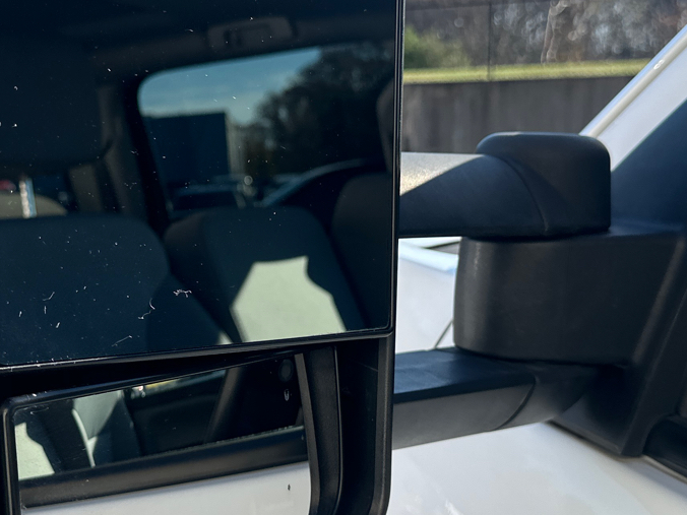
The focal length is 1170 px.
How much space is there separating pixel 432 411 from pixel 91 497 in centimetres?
33

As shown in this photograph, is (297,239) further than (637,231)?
No

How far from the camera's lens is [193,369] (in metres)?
0.97

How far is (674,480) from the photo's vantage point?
1.13 meters

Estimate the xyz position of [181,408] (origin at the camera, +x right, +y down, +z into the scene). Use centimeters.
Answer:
(-15, 14, 107)

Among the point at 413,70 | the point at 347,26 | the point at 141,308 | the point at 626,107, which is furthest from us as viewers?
the point at 413,70

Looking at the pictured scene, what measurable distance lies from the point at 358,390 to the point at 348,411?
0.03m

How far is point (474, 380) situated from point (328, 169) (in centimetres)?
28

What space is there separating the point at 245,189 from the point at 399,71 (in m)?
0.21

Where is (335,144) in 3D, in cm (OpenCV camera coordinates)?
(-1, -10, 104)

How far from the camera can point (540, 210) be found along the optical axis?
117 cm

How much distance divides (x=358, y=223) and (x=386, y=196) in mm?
36

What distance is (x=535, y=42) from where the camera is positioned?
1644cm

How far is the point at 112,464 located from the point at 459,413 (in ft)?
1.13

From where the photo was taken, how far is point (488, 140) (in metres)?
1.25

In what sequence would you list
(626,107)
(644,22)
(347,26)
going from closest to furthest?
(347,26), (626,107), (644,22)

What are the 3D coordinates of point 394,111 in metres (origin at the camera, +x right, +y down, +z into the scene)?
(0.05, -0.13, 1.09)

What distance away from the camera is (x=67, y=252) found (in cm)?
85

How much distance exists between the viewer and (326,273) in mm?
1043

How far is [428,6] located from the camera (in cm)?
1746

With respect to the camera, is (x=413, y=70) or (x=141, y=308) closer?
(x=141, y=308)

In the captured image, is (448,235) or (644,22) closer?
(448,235)

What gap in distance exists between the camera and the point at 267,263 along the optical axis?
101cm
